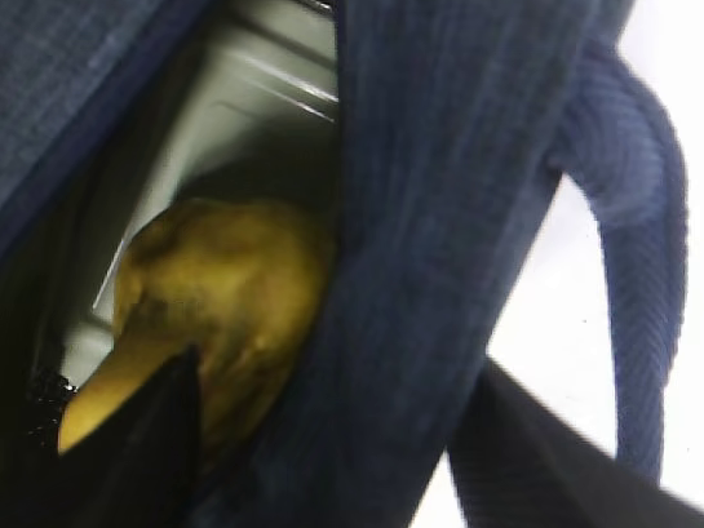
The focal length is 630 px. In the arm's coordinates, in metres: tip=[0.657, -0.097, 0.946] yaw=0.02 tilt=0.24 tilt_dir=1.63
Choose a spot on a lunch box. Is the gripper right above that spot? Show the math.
Lunch box: pixel (252, 89)
Spot straight below the gripper: (321, 252)
Offset right in the picture ~ -0.021 m
Offset up in the picture ~ 0.063 m
Picture right, in the arm's axes = (cos(yaw), sin(yaw)) = (cos(0.02), sin(0.02)) = (1.000, 0.020)
Picture up, in the arm's axes = (-sin(yaw), cos(yaw)) = (-0.020, 1.000)
Move = offset right * picture right + offset up * picture up = -0.021 * (1.000, 0.020) + 0.063 * (-0.020, 1.000) = (-0.022, 0.063) m
Goal = tip + move = (0.657, -0.097) + (-0.022, 0.063) = (0.635, -0.034) m
Length of the move = sqrt((-0.022)**2 + 0.063**2) = 0.067 m
Lined up (within 0.02 m)? 0.067 >= 0.02, so no
